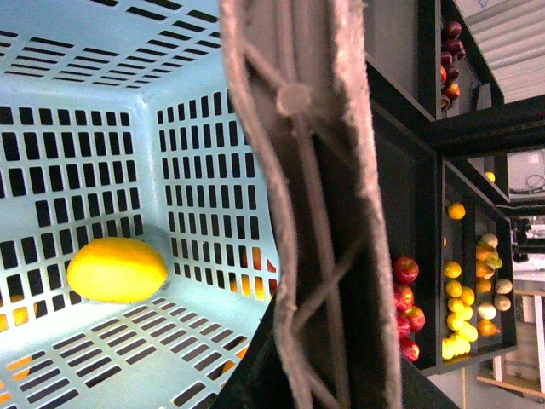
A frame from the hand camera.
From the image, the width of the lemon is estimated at 5.4 cm.
